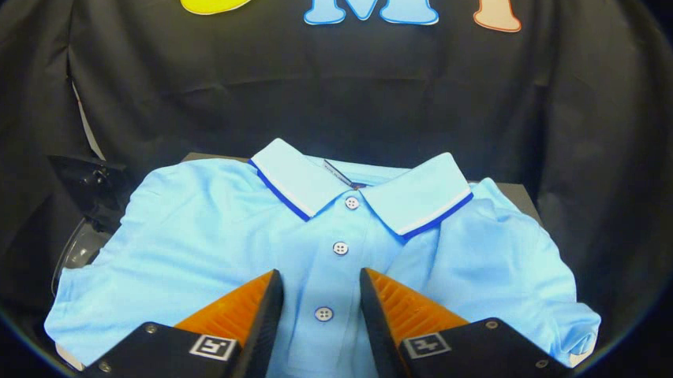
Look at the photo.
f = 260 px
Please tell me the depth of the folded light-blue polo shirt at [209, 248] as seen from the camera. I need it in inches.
6.2 inches
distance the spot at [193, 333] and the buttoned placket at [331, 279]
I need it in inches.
3.5 inches
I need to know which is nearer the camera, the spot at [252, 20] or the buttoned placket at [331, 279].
the buttoned placket at [331, 279]
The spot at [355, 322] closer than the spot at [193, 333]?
no
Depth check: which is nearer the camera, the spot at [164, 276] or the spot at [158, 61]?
the spot at [164, 276]
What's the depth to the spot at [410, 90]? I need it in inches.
25.1 inches
